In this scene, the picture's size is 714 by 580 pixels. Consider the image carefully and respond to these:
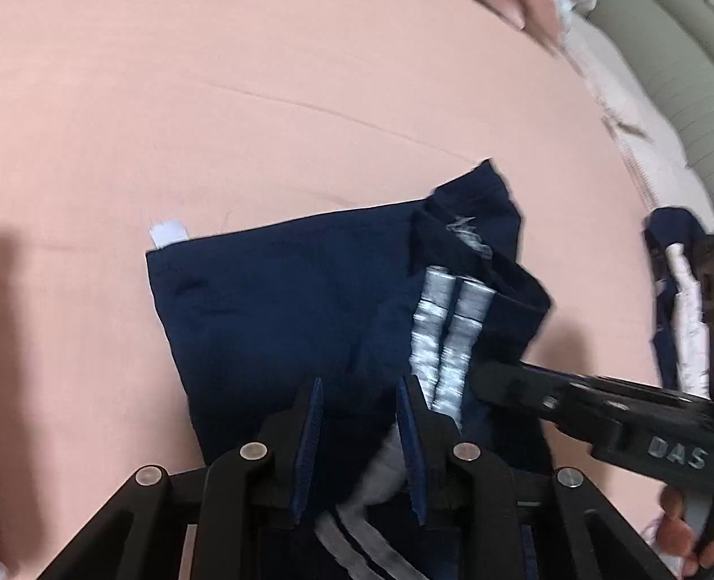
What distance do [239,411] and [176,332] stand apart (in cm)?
3.5

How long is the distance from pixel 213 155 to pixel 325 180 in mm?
65

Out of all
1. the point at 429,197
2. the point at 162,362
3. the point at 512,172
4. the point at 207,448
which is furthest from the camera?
the point at 512,172

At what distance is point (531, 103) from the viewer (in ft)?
1.132

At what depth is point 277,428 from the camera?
0.278ft

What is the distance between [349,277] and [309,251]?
0.019 m

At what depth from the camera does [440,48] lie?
0.299m

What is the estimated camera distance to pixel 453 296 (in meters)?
0.153

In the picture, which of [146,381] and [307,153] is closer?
[146,381]

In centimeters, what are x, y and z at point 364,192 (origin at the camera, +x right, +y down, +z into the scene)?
(0.4, -5.7, 19.9)

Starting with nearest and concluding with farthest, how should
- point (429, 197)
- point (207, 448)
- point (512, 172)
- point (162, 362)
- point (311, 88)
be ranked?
point (207, 448) → point (162, 362) → point (429, 197) → point (311, 88) → point (512, 172)

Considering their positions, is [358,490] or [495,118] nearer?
[358,490]

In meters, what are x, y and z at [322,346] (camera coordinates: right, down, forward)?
(-0.013, 0.021, 0.129)

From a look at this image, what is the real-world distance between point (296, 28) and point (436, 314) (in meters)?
0.250

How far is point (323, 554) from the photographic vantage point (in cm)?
11.4

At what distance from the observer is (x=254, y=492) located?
0.211 feet

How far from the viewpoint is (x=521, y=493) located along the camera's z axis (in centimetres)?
6.4

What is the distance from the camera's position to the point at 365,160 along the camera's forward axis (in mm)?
208

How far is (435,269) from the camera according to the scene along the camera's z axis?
155 mm

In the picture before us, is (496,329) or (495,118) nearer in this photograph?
(496,329)

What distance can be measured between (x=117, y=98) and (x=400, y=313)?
0.675ft

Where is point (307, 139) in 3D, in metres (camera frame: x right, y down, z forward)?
(-0.030, -0.090, 0.195)

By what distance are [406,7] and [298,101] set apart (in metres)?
0.254
